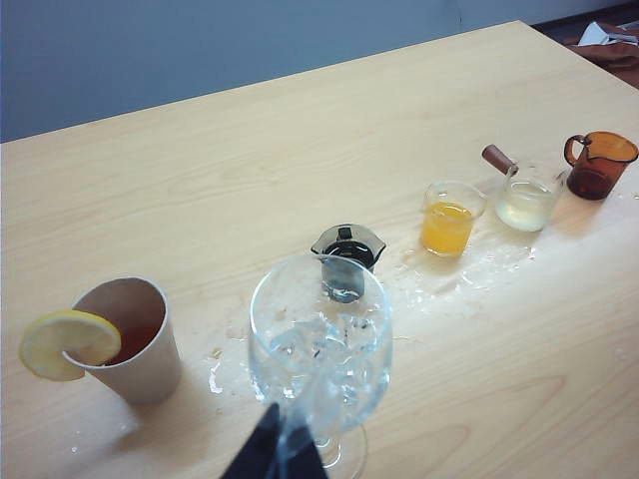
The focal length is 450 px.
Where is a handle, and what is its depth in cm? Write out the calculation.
Position in the image: (493, 155)
Edge pixels: (485, 147), (509, 168)
Apparent size = √((509 − 485)² + (168 − 147)²) = 32 px
True size ≈ 3.9 cm
Distance = focal length × true size / apparent size = 450 × 3.9 / 32 = 54.8 cm
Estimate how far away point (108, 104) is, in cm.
157.9
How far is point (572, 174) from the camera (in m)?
0.550
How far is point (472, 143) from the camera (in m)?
0.620
